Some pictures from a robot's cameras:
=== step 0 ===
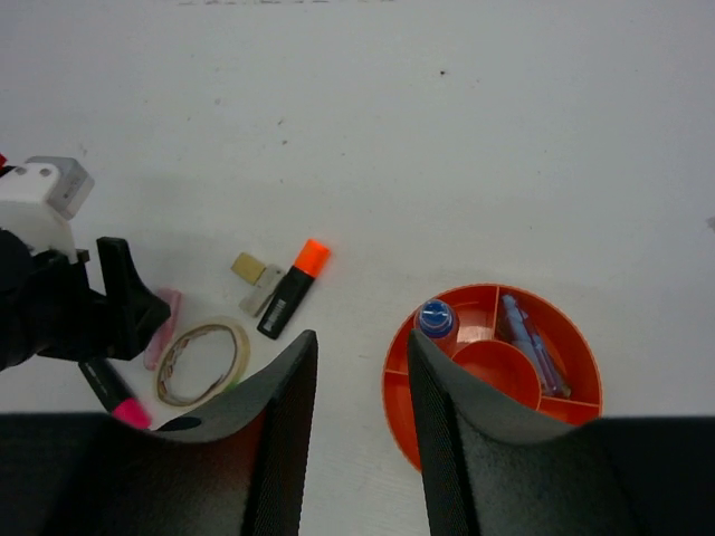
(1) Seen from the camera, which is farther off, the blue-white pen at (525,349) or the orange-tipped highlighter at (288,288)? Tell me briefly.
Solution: The orange-tipped highlighter is the more distant one.
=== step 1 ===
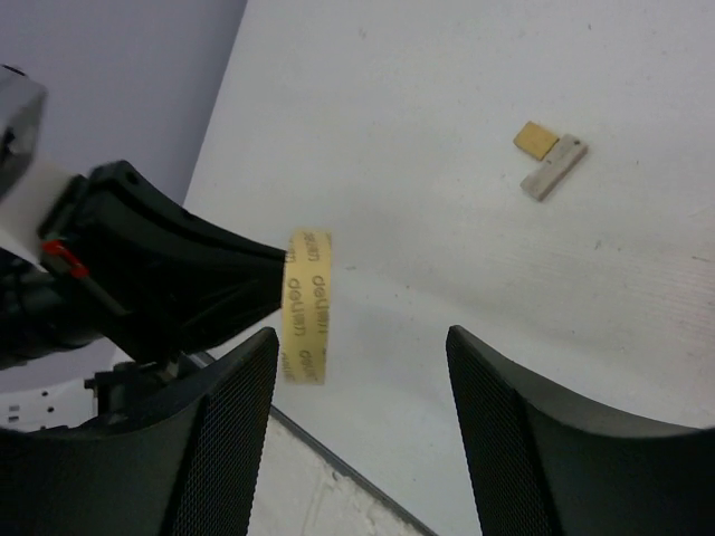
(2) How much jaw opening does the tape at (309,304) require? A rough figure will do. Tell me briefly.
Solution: I'd estimate 2 centimeters.
